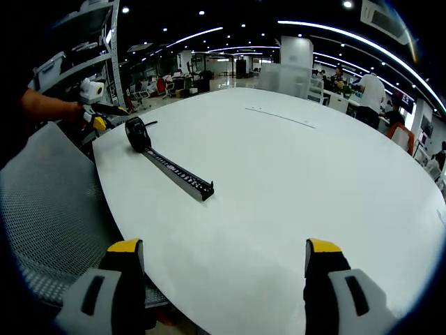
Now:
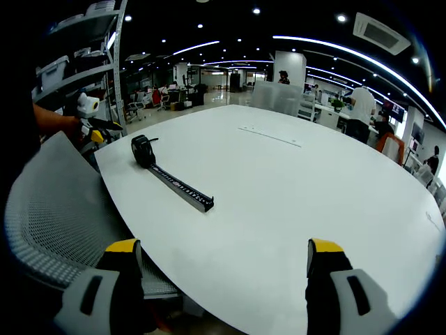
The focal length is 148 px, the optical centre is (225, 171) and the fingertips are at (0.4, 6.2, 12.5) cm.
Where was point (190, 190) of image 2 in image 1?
[186, 174]
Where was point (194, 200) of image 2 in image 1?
[190, 187]
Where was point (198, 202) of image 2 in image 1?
[195, 188]
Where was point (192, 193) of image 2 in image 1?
[188, 178]
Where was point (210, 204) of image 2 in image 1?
[208, 191]
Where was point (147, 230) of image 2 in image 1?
[135, 224]
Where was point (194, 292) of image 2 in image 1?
[184, 295]
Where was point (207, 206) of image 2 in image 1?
[206, 194]
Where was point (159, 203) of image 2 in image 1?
[151, 191]
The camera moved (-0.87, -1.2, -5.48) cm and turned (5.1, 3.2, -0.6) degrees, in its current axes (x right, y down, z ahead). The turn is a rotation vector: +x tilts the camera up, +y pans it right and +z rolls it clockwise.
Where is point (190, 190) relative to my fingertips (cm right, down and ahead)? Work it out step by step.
Match in image 1: (186, 174)
Lens distortion: small
With the camera's turn undone = (186, 174) rotated by (-5.1, -3.2, 0.6) degrees = (177, 187)
Shift in x = 177 - 190 = -13 px
Pixels from centre = 177 - 225 = -48 px
Depth = (focal length × move right - pixels from centre × move ahead) / shift = (148 × (-0.87) - (-48) × (-5.48)) / (-13) = (-128.76 - 263.04) / (-13) = -391.8 / (-13) = 30.1 cm
Right of the camera ≈ -7.4 cm
Down from the camera ≈ 3.9 cm
Offset = (right, down, depth) - fingertips = (-7.4, 3.9, 30.1) - (0.4, 6.2, 12.5) = (-7.8, -2.3, 17.6) cm
Between the fingers? no
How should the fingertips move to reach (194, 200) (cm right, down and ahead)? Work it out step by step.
Match in image 1: (190, 187)
Lens distortion: small
With the camera's turn undone = (190, 187) rotated by (-5.1, -3.2, 0.6) degrees = (180, 200)
Shift in x = 180 - 194 = -14 px
Pixels from centre = 180 - 225 = -45 px
Depth = (focal length × move right - pixels from centre × move ahead) / shift = (148 × (-0.87) - (-45) × (-5.48)) / (-14) = (-128.76 - 246.6) / (-14) = -375.36 / (-14) = 26.8 cm
Right of the camera ≈ -5.8 cm
Down from the camera ≈ 5.4 cm
Offset = (right, down, depth) - fingertips = (-5.8, 5.4, 26.8) - (0.4, 6.2, 12.5) = (-6.2, -0.8, 14.3) cm
Between the fingers? no
